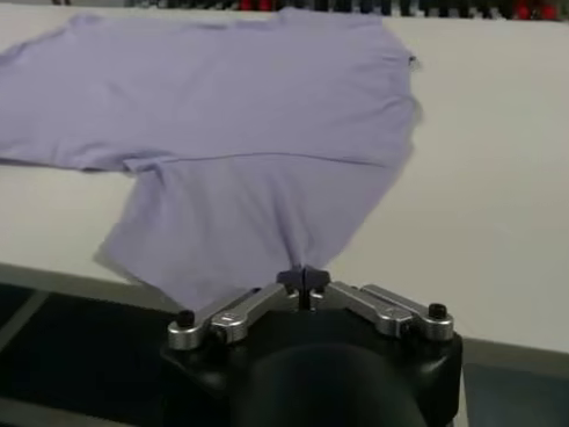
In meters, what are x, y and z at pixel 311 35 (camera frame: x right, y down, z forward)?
(0.039, -0.258, 0.557)

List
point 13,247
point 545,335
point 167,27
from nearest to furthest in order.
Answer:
point 545,335
point 13,247
point 167,27

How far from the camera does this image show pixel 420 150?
0.339 metres

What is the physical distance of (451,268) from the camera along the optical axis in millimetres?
244

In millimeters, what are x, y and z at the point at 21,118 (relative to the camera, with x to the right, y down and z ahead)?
(-278, -100, 424)

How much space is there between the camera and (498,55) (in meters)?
0.476

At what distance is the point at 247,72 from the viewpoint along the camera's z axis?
474mm

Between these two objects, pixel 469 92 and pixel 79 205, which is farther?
pixel 469 92

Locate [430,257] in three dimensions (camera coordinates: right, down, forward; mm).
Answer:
(99, 29, 252)

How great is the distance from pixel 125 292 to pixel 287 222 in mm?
121

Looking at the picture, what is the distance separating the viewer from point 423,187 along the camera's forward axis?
0.304 m

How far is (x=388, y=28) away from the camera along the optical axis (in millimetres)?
571

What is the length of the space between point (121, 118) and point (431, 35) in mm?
433

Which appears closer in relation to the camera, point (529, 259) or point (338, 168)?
point (529, 259)

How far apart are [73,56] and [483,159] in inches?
21.22

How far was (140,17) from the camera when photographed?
65.5cm

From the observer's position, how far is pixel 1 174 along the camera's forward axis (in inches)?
14.01

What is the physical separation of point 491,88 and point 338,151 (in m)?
0.210

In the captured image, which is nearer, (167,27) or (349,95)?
(349,95)

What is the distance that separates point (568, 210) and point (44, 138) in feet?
1.537

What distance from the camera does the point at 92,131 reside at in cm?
39.1

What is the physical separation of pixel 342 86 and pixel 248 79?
11.3 cm

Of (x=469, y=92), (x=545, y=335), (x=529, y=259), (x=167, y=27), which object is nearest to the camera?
(x=545, y=335)
